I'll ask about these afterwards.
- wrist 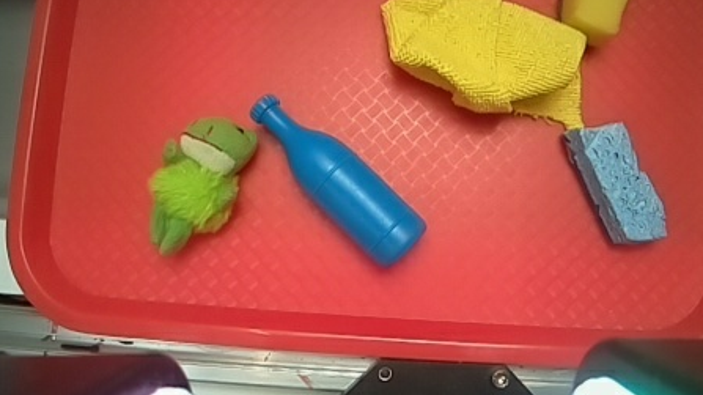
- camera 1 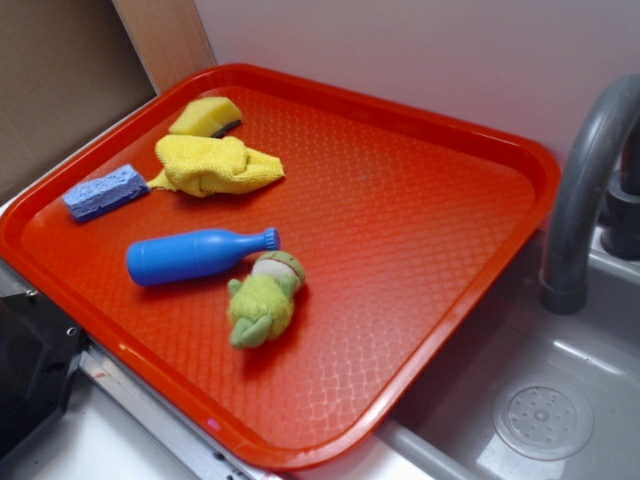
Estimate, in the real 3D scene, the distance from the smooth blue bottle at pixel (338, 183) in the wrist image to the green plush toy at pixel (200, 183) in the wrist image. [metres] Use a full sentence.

The Euclidean distance from the smooth blue bottle at pixel (338, 183) in the wrist image to the green plush toy at pixel (200, 183) in the wrist image measures 0.074 m.

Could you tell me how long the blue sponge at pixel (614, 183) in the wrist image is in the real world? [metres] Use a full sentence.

The estimated length of the blue sponge at pixel (614, 183) in the wrist image is 0.067 m.

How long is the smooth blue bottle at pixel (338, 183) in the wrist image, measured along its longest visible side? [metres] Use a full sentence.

The overall length of the smooth blue bottle at pixel (338, 183) in the wrist image works out to 0.114 m.

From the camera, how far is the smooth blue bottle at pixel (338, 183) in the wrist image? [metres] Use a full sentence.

The estimated depth of the smooth blue bottle at pixel (338, 183) in the wrist image from the camera is 0.270 m.

